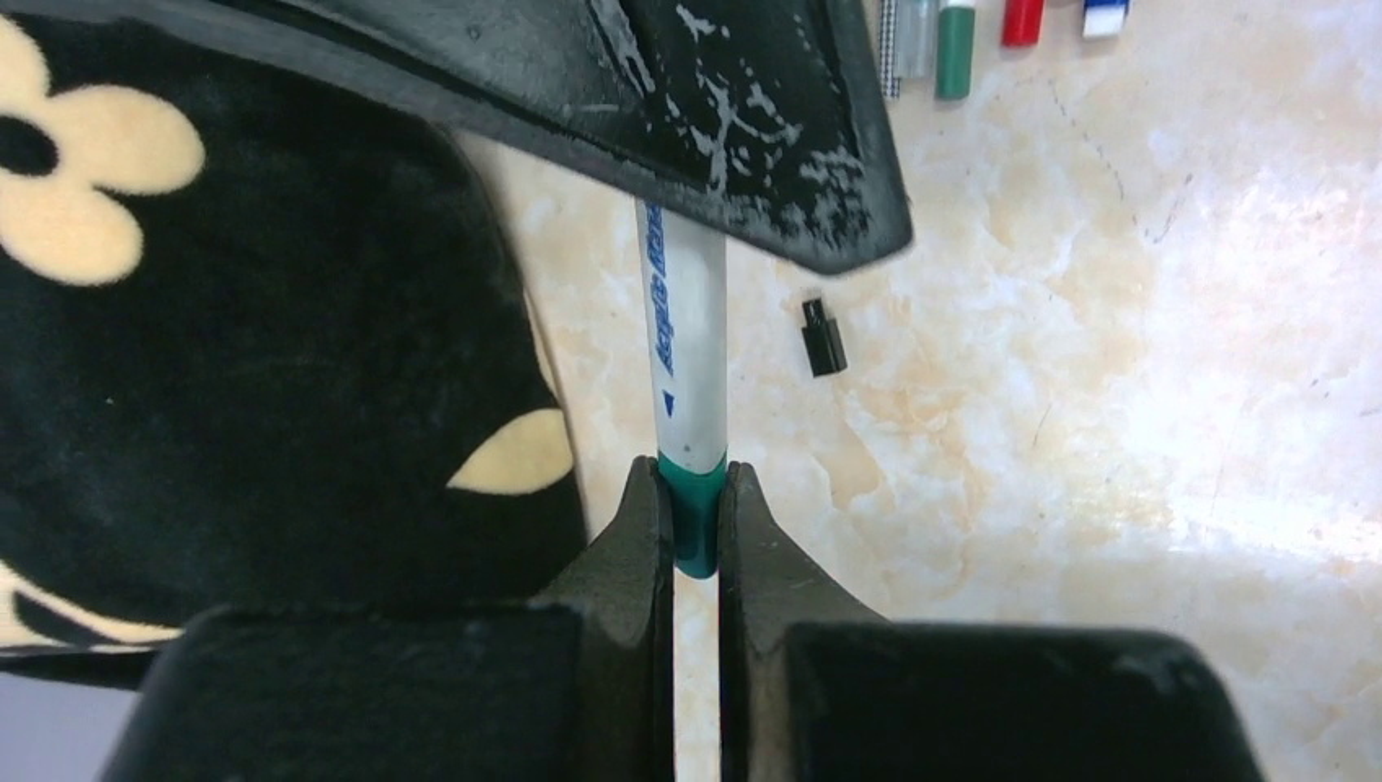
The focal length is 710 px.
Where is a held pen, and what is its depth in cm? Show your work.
Position in the image: (685, 341)
Endpoints: (654, 391), (726, 385)
Apparent size = sqrt((726 - 654)^2 + (391 - 385)^2) = 72 px
True size ≈ 1.1 cm
Depth = focal length * true size / apparent size = 710 * 1.1 / 72 = 10.8 cm
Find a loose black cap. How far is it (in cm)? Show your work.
Position in the image: (825, 338)
Endpoints: (812, 299), (830, 373)
Apparent size = sqrt((830 - 812)^2 + (373 - 299)^2) = 76 px
True size ≈ 3.3 cm
Depth = focal length * true size / apparent size = 710 * 3.3 / 76 = 30.8 cm
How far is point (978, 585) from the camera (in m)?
0.30
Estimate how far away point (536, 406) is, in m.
0.39
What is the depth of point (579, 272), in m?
0.38
